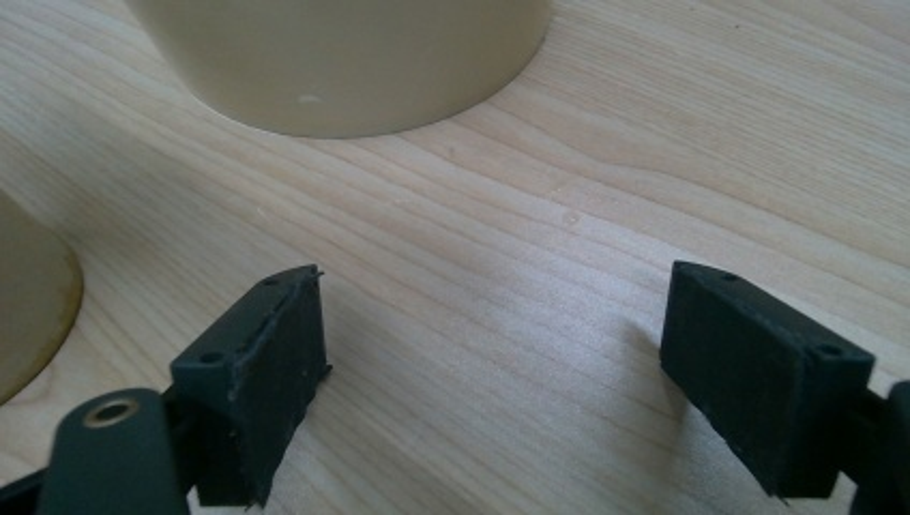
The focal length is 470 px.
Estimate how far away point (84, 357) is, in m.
0.10
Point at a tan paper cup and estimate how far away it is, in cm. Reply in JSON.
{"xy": [333, 69], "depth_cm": 11.3}
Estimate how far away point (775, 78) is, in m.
0.15
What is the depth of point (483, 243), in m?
0.12
